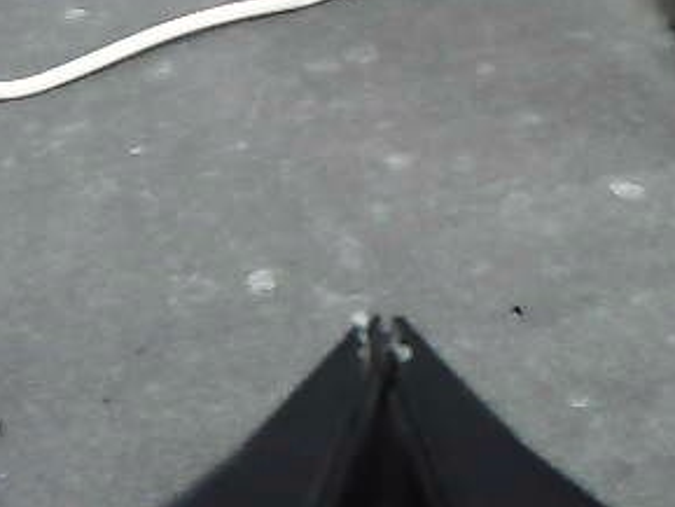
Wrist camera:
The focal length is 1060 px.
Would you say the spot at pixel (353, 132) or the spot at pixel (479, 466) is farther from the camera?
Answer: I think the spot at pixel (353, 132).
Is the spot at pixel (659, 300) nearer the camera than the spot at pixel (101, 36) is? Reply YES or NO.
Answer: YES
Of the spot at pixel (388, 454) and the spot at pixel (138, 461), which is a longer way from the camera?
Answer: The spot at pixel (138, 461) lies farther out.
Range to the spot at pixel (279, 267) in metres? Roughly is fine.
Answer: I'd say 0.34 m.
what's the real distance the spot at pixel (353, 132) to the spot at pixel (388, 454)
(Unit: metres) Roughly is fine.
Answer: I get 0.29 m.
